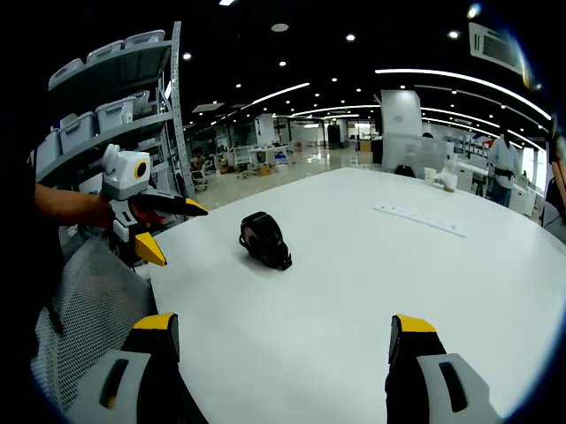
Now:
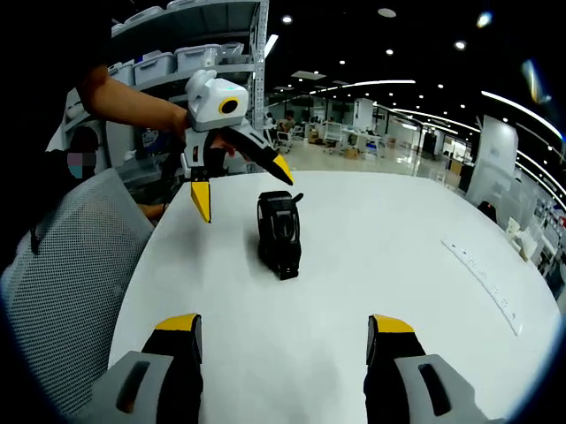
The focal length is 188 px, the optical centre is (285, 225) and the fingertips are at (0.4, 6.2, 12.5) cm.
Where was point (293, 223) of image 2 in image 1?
[277, 229]
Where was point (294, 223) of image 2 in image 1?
[277, 230]
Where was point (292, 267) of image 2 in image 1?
[287, 259]
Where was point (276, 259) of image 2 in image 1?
[275, 258]
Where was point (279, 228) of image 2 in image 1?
[271, 235]
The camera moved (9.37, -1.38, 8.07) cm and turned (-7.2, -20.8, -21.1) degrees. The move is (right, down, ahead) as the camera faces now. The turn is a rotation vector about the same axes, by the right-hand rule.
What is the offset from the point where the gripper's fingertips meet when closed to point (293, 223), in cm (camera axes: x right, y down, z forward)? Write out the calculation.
In image 1: (277, 229)
Lens distortion: small
Corrected for the turn = (277, 229) rotated by (7.2, 20.8, 21.1) degrees = (350, 215)
Parallax in x = 350 - 293 = 57 px
Pixels from centre = 350 - 285 = 65 px
Depth = (focal length × move right - pixels from centre × move ahead) / parallax = (188 × 9.37 - 65 × 8.07) / 57 = (1761.56 - 524.55) / 57 = 1237.01 / 57 = 21.7 cm
Right of the camera = (x - centre x) × depth / focal length = (293 - 285) × 21.7 / 188 = 0.9 cm
Down from the camera = (y - centre y) × depth / focal length = (223 - 225) × 21.7 / 188 = -0.2 cm
From the fingertips = (right, down, depth) - fingertips = (0.9, -0.2, 21.7) - (0.4, 6.2, 12.5) = (0.5, -6.4, 9.2) cm
Between the fingers? no
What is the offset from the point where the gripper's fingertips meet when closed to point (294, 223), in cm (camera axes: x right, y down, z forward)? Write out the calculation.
In image 1: (277, 230)
Lens distortion: small
Corrected for the turn = (277, 230) rotated by (7.2, 20.8, 21.1) degrees = (349, 216)
Parallax in x = 349 - 294 = 55 px
Pixels from centre = 349 - 285 = 64 px
Depth = (focal length × move right - pixels from centre × move ahead) / parallax = (188 × 9.37 - 64 × 8.07) / 55 = (1761.56 - 516.48) / 55 = 1245.08 / 55 = 22.6 cm
Right of the camera = (x - centre x) × depth / focal length = (294 - 285) × 22.6 / 188 = 1.1 cm
Down from the camera = (y - centre y) × depth / focal length = (223 - 225) × 22.6 / 188 = -0.2 cm
From the fingertips = (right, down, depth) - fingertips = (1.1, -0.2, 22.6) - (0.4, 6.2, 12.5) = (0.7, -6.4, 10.1) cm
Between the fingers? no
